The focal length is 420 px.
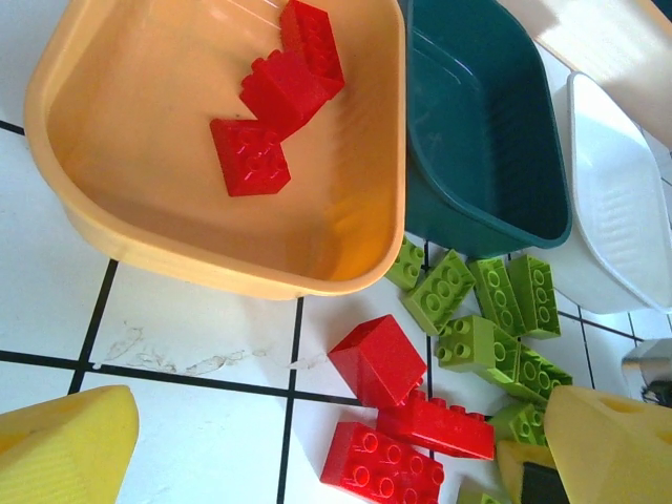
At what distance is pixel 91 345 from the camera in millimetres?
180

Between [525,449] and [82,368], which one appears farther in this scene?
[525,449]

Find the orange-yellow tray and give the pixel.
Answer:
[93, 201]

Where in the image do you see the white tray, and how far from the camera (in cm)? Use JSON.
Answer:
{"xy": [620, 210], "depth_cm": 46.9}

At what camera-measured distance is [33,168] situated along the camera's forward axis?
0.19 metres

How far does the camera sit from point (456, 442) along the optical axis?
229mm

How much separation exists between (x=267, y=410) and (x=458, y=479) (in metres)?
0.14

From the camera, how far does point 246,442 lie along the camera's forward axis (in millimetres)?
201

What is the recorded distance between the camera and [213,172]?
236 mm

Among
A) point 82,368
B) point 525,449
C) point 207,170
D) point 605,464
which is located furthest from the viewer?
point 525,449

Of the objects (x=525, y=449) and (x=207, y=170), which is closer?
(x=207, y=170)

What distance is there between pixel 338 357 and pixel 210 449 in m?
0.08

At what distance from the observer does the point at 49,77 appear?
0.468ft

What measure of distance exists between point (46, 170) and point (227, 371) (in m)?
0.12

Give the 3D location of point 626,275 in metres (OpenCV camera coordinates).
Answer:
(0.301, 0.022, 0.423)

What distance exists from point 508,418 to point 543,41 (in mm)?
540

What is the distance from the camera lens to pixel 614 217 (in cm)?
47.0

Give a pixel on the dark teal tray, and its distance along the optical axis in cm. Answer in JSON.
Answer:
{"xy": [482, 138], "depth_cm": 40.0}

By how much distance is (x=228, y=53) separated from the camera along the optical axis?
0.881 ft

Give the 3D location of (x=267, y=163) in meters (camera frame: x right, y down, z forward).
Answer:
(-0.037, -0.051, 0.233)
